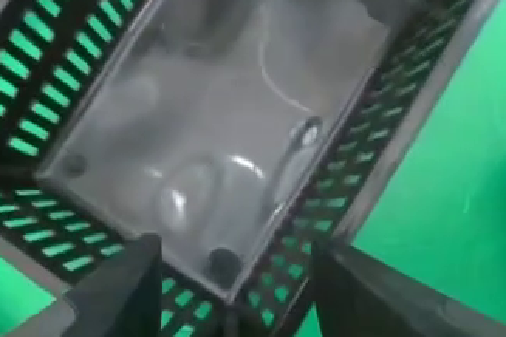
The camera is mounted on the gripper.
Looking at this frame, how far are the fingertips from the black basket at (203,125)? A rough figure will do. Reply in plain English. -> Measured at the fingertips, my distance to the black basket at (203,125) is 7 centimeters.
